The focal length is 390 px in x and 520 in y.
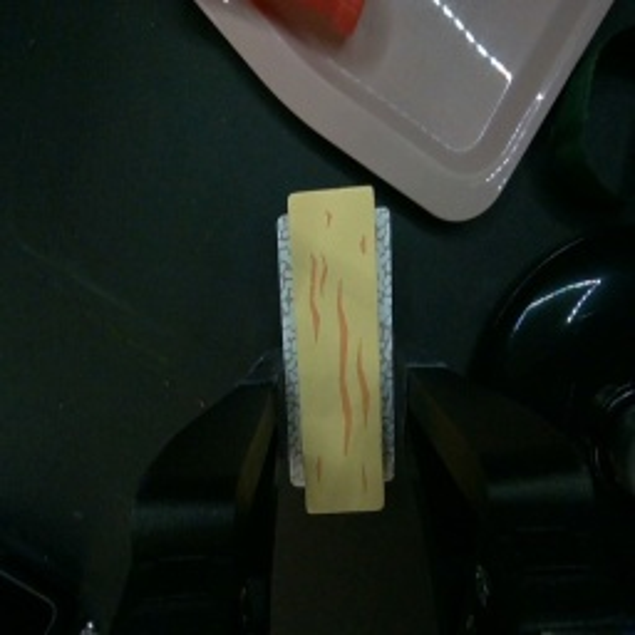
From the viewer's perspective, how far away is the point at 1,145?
0.17m
